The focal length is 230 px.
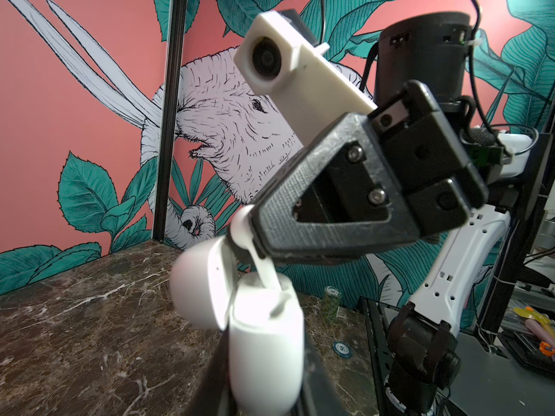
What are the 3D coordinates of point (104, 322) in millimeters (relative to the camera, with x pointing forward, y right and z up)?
(427, -327, -202)

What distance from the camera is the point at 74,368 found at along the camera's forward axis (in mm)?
337

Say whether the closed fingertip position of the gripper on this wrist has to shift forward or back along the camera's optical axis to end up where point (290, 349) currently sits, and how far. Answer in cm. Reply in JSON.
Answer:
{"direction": "back", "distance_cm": 3.6}

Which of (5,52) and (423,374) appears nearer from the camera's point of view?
(423,374)

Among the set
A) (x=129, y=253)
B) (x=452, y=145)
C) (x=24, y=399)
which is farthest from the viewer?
(x=129, y=253)

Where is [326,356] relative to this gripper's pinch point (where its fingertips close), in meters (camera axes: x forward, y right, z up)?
(0.377, 0.101, -0.222)

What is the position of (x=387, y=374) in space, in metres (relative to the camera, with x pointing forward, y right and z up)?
(0.446, 0.197, -0.281)

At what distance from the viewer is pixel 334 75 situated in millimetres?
134

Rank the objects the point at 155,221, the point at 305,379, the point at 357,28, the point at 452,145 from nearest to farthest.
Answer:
the point at 305,379
the point at 452,145
the point at 357,28
the point at 155,221

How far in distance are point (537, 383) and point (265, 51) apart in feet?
2.606

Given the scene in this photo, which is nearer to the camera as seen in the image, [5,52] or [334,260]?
[334,260]

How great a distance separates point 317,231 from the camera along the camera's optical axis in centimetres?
8.9

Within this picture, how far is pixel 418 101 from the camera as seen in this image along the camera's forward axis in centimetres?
11.5

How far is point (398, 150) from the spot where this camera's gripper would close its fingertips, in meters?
0.102

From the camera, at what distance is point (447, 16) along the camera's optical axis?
6.00 inches

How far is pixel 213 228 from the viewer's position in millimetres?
820

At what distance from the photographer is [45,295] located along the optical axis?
0.453 meters

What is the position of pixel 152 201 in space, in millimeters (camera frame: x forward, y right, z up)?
(816, -455, 22)

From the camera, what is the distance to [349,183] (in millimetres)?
115

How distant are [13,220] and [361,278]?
0.858 m

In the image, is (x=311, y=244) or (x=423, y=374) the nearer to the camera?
(x=311, y=244)

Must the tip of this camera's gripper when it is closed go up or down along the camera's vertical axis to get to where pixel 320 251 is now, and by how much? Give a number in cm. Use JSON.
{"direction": "up", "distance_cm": 3.3}

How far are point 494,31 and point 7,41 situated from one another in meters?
1.026

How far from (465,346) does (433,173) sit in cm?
70.0

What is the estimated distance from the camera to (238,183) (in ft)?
2.534

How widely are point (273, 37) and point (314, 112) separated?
45mm

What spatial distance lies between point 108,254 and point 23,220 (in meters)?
0.243
